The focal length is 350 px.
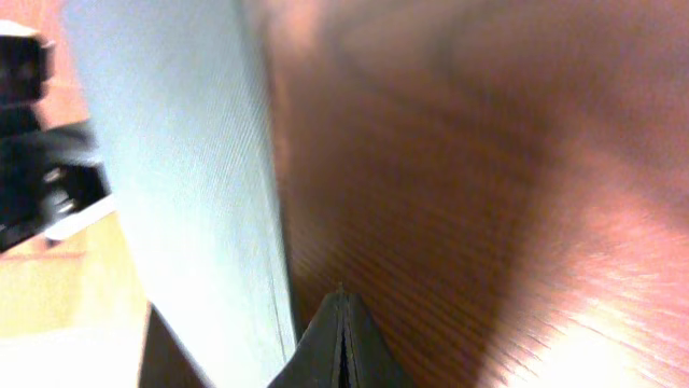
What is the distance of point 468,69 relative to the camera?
17.6 cm

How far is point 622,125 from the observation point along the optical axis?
13.2 cm

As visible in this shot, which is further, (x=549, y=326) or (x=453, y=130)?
(x=453, y=130)

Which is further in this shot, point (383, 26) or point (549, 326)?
point (383, 26)

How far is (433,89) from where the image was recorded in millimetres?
190

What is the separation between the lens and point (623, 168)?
13.2 cm

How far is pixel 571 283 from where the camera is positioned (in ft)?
0.463

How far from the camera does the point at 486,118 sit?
6.63 inches

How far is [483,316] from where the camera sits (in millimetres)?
164

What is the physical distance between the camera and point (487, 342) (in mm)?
162

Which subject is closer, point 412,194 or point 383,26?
point 412,194

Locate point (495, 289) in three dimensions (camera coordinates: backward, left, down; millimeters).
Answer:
(-161, -71, 45)

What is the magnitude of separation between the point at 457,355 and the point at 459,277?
0.124 feet

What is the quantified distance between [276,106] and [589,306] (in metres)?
0.247

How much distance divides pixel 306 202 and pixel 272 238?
4.1cm

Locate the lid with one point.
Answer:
(184, 162)

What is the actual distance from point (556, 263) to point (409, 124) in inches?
3.98

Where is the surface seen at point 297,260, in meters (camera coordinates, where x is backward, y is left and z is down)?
(-0.259, 0.032, 0.050)
